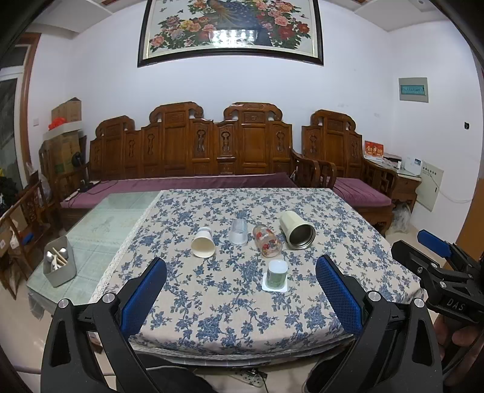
[request] how wide the white paper cup at (203, 242) is?
[reply] About 68 millimeters
[request] Find the distance between the small green cup at (277, 274) and the carved wooden sofa at (194, 151).
[reply] About 1426 millimeters
